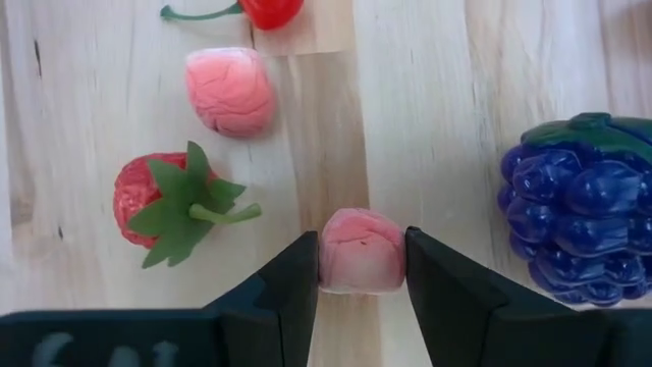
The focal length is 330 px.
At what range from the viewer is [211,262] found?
0.12 metres

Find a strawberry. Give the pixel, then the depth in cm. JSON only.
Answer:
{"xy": [167, 199], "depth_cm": 9.2}

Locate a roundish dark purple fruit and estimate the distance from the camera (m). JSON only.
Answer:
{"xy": [576, 208], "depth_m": 0.086}

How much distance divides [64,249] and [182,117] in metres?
0.06

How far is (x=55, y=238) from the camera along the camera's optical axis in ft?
0.39

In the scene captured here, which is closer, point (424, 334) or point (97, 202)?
point (424, 334)

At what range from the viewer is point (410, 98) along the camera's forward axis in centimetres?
12.6

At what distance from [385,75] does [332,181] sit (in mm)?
45

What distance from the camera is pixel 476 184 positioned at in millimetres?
125

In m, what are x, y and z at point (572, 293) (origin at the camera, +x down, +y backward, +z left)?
(0.034, -0.106, -0.079)

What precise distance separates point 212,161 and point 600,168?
11.9 cm

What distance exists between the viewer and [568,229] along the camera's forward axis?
88 millimetres

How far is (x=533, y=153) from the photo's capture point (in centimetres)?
9.5

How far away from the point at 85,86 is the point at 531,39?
0.17m

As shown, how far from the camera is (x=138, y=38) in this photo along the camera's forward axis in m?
0.12

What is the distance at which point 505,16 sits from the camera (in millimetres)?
128

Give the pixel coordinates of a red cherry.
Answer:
(272, 10)

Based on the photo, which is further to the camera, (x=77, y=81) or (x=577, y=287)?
(x=77, y=81)

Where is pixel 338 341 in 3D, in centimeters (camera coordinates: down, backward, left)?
(5.7, -12.2, -0.3)

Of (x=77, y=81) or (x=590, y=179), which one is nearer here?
(x=590, y=179)
